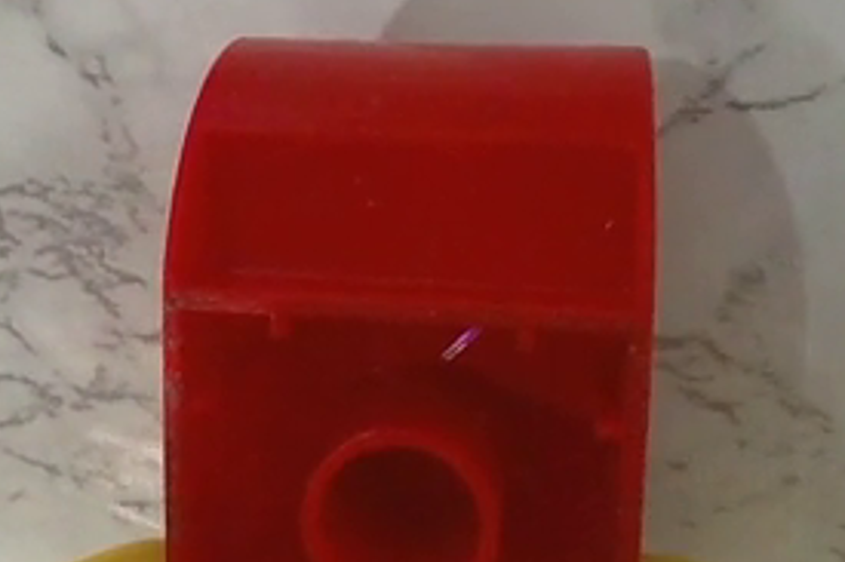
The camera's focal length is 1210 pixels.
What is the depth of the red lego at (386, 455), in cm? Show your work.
True span ≈ 3.1 cm
Endpoints: (168, 450), (645, 461)
Span in the image = sqrt((645 - 168)^2 + (461 - 450)^2) = 477 px
Depth = focal length * true span / span in the image = 1210 * 3.1 / 477 = 7.9 cm
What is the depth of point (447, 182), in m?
0.079
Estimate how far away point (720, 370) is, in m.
0.098
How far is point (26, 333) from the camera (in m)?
0.109
